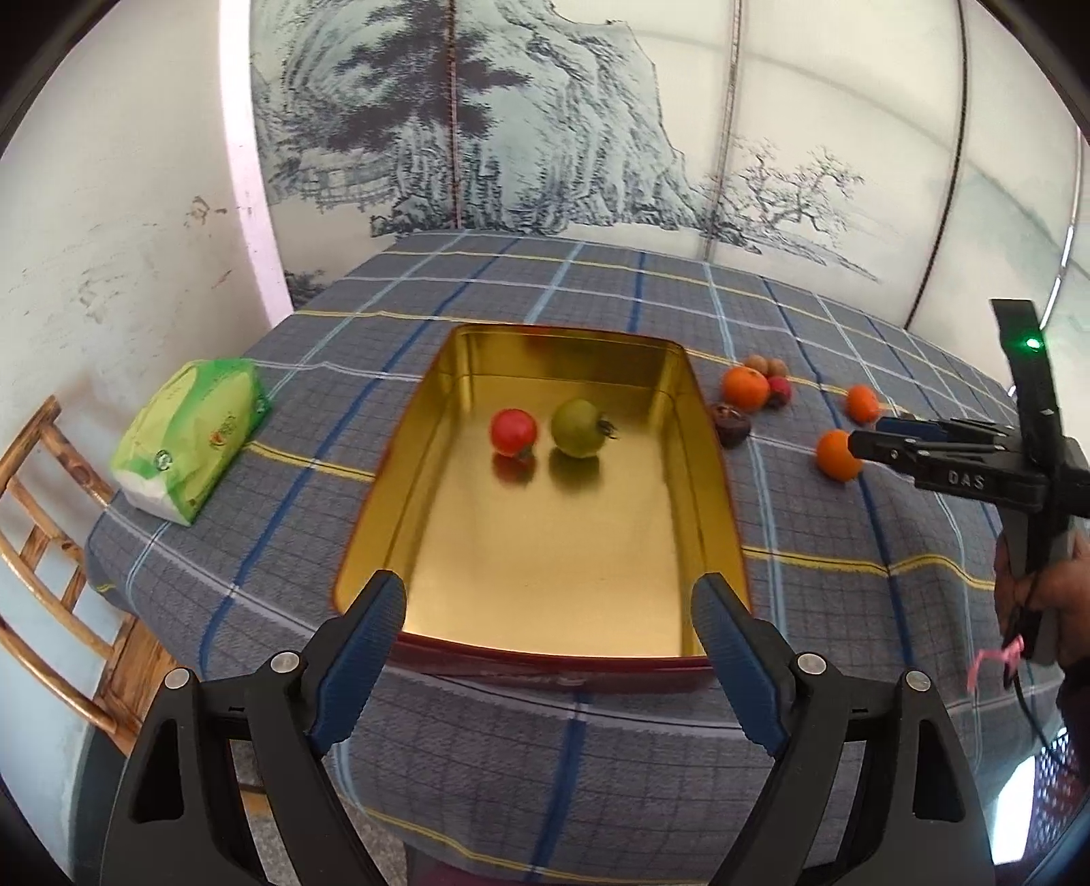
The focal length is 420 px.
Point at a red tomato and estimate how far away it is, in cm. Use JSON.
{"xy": [512, 429], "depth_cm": 25.9}
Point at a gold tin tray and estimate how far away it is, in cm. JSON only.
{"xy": [573, 558], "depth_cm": 22.6}
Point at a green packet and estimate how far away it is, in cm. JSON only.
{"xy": [198, 420], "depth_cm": 22.3}
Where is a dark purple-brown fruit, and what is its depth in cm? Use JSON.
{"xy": [732, 422], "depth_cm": 28.3}
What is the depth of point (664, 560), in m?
0.227
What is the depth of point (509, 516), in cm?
24.4
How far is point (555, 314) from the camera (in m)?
0.425
